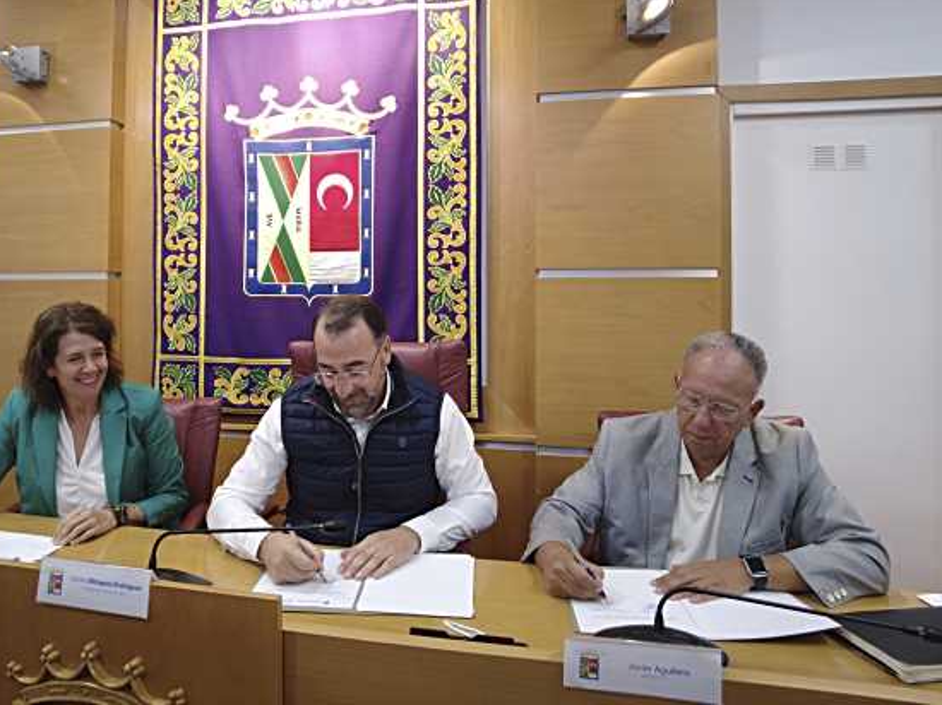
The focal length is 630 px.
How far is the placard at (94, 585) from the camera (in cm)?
108.8
